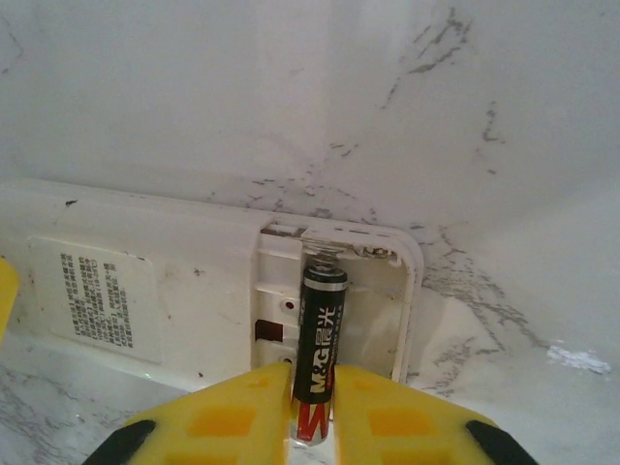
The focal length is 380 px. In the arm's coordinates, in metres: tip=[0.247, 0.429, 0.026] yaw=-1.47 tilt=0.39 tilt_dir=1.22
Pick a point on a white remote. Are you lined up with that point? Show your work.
White remote: at (165, 291)
Where the gripper would land: (312, 382)
Offset right in the image ≈ -0.036 m
Offset up in the image ≈ 0.022 m
Image right, in the arm's axes = (cos(yaw), sin(yaw)) = (cos(-1.47), sin(-1.47)) = (0.101, -0.995)
Image up, in the arm's axes = (-sin(yaw), cos(yaw)) = (0.995, 0.101)
Move = offset right · image right + offset up · image up = -0.036 · (0.101, -0.995) + 0.022 · (0.995, 0.101) = (0.018, 0.038) m
Goal = tip + move = (0.247, 0.429) + (0.018, 0.038) = (0.265, 0.467) m
Length of the move = √(0.018² + 0.038²) = 0.042 m
Lined up (within 0.02 m)? 0.042 ≥ 0.02, so no
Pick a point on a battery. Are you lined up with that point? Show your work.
Battery: at (321, 325)
Where the gripper would land: (312, 382)
Offset right in the image ≈ 0.004 m
Offset up in the image ≈ 0.018 m
Image right, in the arm's axes = (cos(yaw), sin(yaw)) = (cos(-1.47), sin(-1.47)) = (0.101, -0.995)
Image up, in the arm's axes = (-sin(yaw), cos(yaw)) = (0.995, 0.101)
Move = offset right · image right + offset up · image up = 0.004 · (0.101, -0.995) + 0.018 · (0.995, 0.101) = (0.018, -0.002) m
Goal = tip + move = (0.247, 0.429) + (0.018, -0.002) = (0.265, 0.427) m
Length of the move = √(0.018² + (-0.002)²) = 0.018 m
Lined up (within 0.02 m)? 0.018 < 0.02, so yes
